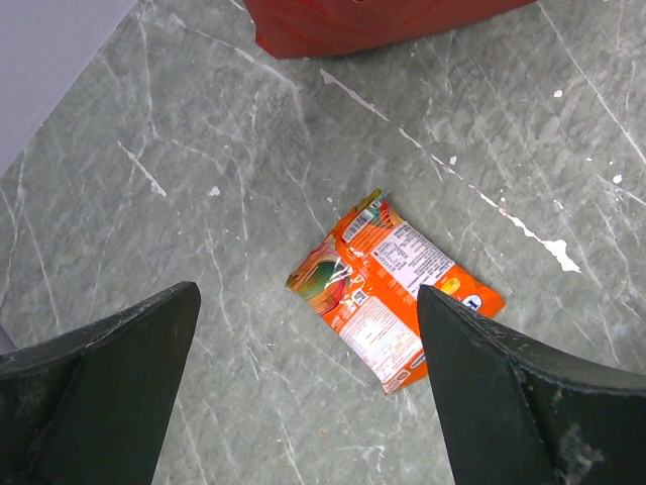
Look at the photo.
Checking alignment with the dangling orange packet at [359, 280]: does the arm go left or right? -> right
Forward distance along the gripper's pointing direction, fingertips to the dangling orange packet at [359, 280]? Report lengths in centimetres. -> 12.9cm
